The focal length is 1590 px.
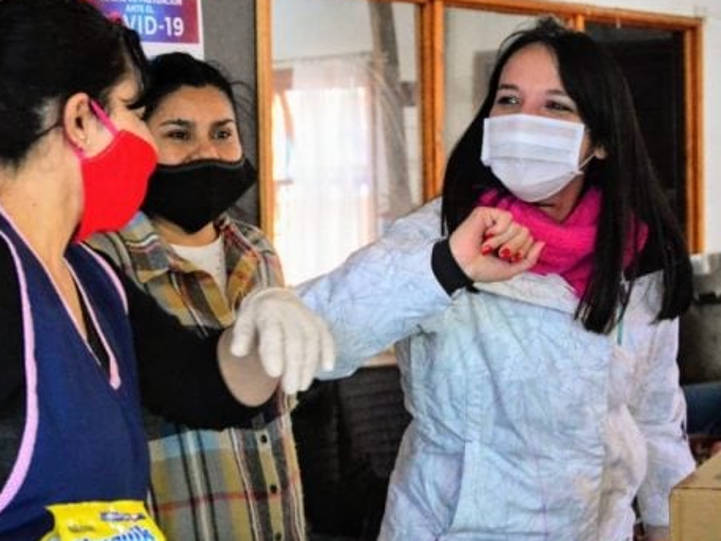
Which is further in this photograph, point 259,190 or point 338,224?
point 338,224

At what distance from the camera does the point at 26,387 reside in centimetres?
147

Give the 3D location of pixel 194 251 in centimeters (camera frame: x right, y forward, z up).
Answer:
(-28, 265, 3)

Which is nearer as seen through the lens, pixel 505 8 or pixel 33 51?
pixel 33 51

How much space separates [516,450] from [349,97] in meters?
3.08

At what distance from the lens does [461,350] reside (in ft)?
7.29

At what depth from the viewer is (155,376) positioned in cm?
179

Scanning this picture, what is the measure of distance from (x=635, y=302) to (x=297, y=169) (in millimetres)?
2686

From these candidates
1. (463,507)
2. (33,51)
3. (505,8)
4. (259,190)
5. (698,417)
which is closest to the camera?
(33,51)

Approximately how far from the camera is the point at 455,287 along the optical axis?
2.01 meters

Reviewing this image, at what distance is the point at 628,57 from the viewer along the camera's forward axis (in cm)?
741

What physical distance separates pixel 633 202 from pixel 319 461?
1.88m

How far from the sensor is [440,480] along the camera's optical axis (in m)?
2.25

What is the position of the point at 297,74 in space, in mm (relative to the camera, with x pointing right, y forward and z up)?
(-193, 4890, 599)

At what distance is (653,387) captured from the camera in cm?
251

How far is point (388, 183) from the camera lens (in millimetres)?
5411

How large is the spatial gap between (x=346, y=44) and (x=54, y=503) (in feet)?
12.4

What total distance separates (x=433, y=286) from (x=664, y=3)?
558 cm

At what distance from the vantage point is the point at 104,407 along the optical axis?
153 centimetres

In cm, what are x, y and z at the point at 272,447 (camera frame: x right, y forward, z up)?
(-14, 253, -28)

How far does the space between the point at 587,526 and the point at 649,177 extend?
54 cm

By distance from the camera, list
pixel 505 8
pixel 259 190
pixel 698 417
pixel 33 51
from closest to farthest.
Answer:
pixel 33 51 → pixel 259 190 → pixel 698 417 → pixel 505 8

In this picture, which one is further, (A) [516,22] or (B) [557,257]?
(A) [516,22]
